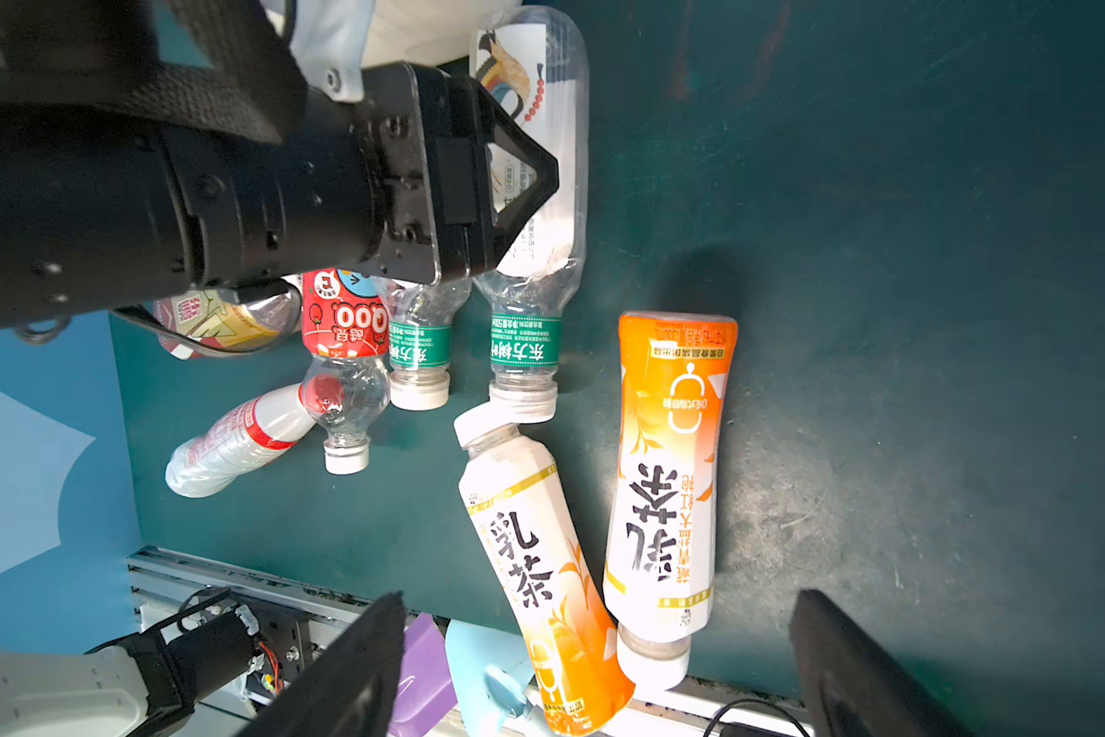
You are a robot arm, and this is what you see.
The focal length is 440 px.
If a claw at its widest opening fit the green label at pixel 523,341 with no room to spare, could it pick up the bottle at pixel 510,483?
A) no B) yes
Answer: A
Using the usual image convention with the origin at the top-left corner, which has a smaller row index: the green label at pixel 523,341 or the bottle at pixel 510,483?
A) the bottle B) the green label
Answer: B
